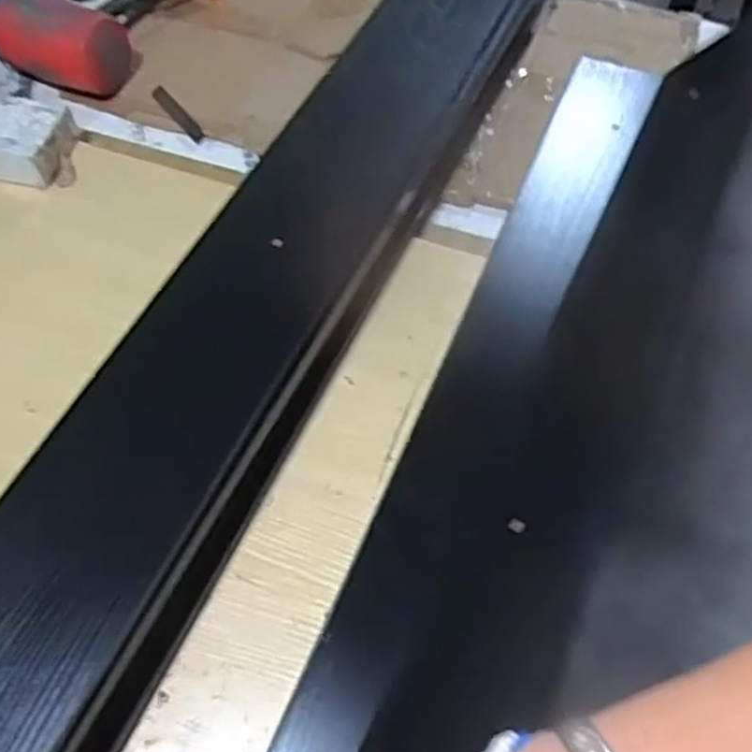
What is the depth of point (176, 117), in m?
0.791
